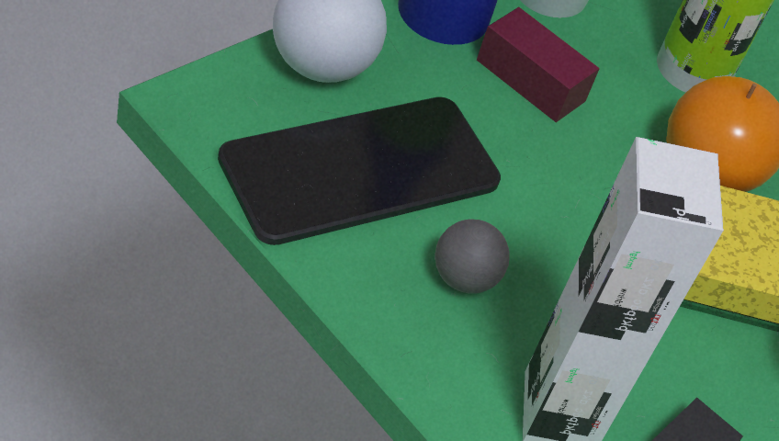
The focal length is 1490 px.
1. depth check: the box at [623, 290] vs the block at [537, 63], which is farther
the block
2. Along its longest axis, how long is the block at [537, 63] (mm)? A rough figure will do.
75 millimeters
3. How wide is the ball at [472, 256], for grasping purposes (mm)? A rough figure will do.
39 millimeters
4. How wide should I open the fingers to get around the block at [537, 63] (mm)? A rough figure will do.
40 millimeters
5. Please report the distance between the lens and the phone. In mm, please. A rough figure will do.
837 millimeters
